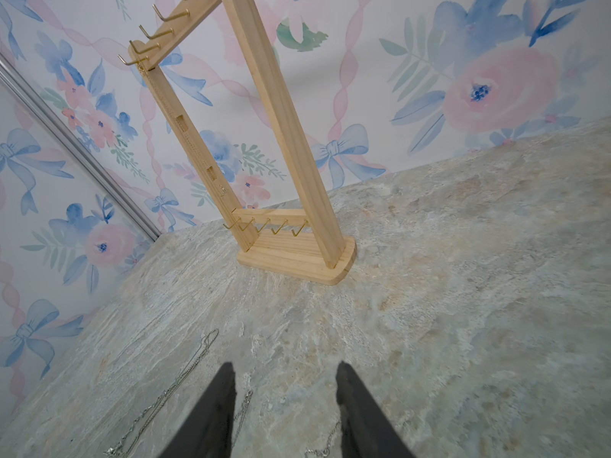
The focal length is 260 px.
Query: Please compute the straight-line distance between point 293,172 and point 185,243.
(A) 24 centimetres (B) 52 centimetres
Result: (B) 52 centimetres
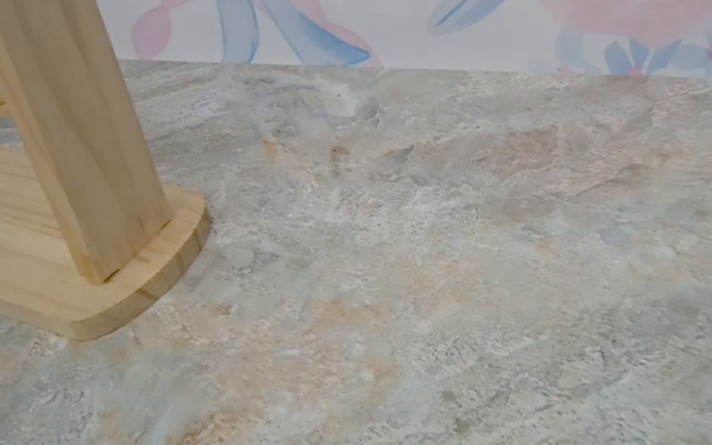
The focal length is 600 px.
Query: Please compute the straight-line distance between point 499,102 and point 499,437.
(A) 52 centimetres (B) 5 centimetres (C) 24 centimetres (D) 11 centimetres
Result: (C) 24 centimetres
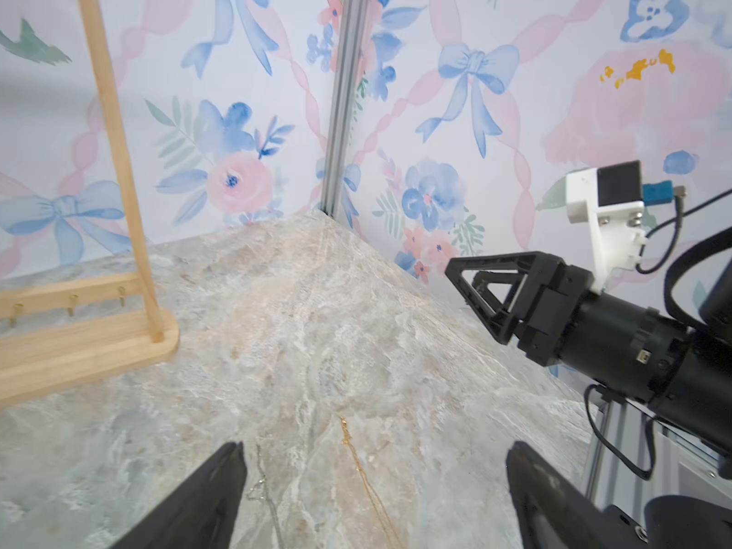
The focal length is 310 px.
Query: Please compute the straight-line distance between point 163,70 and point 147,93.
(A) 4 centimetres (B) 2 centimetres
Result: (A) 4 centimetres
